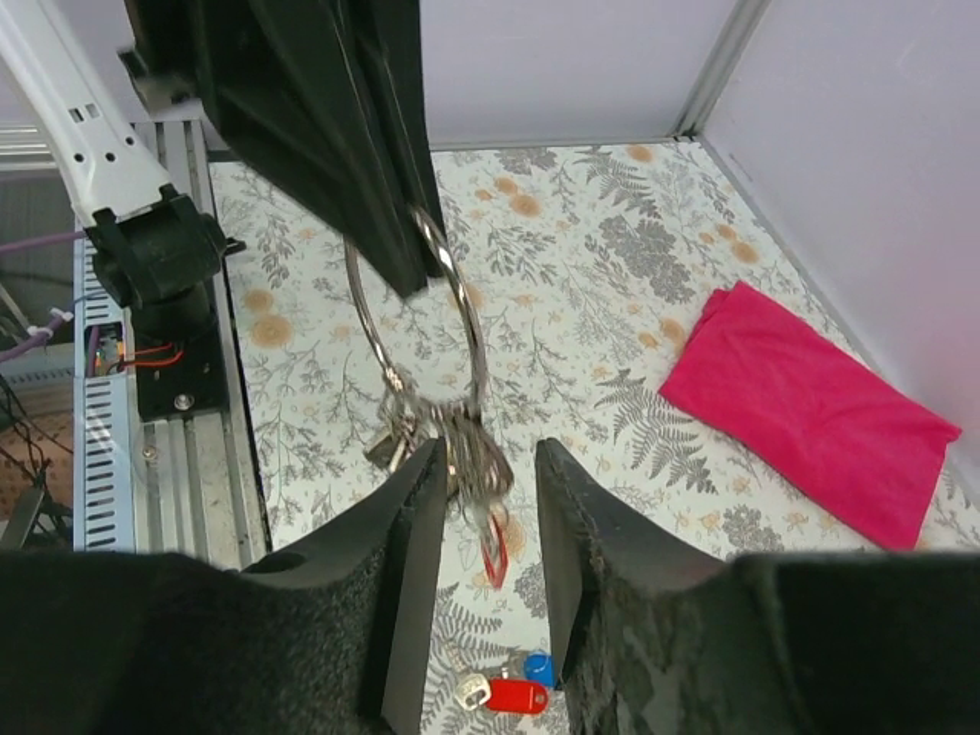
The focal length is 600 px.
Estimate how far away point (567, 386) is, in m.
0.617
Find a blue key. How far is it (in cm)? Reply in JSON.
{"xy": [539, 669], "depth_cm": 45.0}
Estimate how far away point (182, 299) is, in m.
0.501
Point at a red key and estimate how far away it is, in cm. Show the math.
Position in the image: (512, 695)
Opposite edges: (490, 693), (548, 700)
Apparent span = sqrt((548 - 490)^2 + (700 - 693)^2) = 58 px
True span ≈ 4.2 cm
Depth = focal length * true span / apparent span = 600 * 4.2 / 58 = 43.4 cm
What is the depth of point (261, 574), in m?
0.064
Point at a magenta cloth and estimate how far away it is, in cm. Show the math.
Position in the image: (859, 447)
Opposite edges: (692, 331), (932, 496)
Apparent span = sqrt((932 - 692)^2 + (496 - 331)^2) = 291 px
True span ≈ 29.7 cm
Depth = focal length * true span / apparent span = 600 * 29.7 / 291 = 61.2 cm
